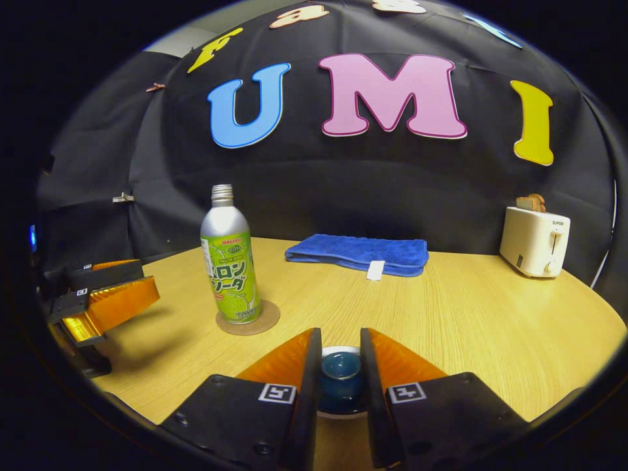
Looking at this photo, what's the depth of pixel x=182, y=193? 79.4 cm
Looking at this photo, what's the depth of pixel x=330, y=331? 24.7 cm
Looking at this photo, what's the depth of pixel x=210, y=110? 56.1 cm
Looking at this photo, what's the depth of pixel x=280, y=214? 69.9 cm
